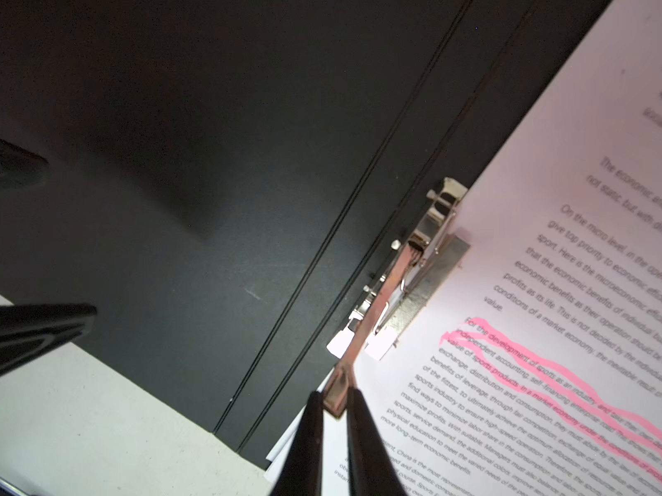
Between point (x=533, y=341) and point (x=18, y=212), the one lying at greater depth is point (x=18, y=212).
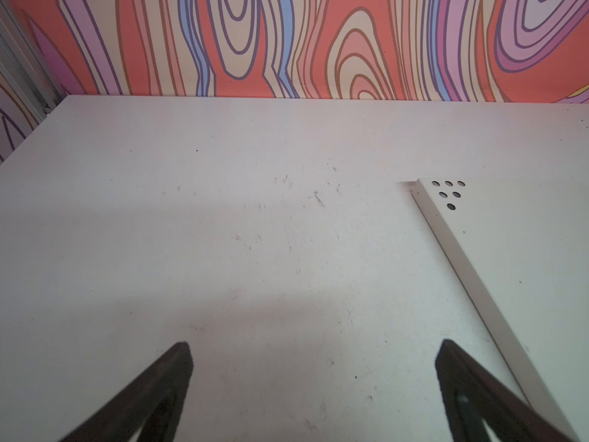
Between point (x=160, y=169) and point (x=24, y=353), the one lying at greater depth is point (x=160, y=169).
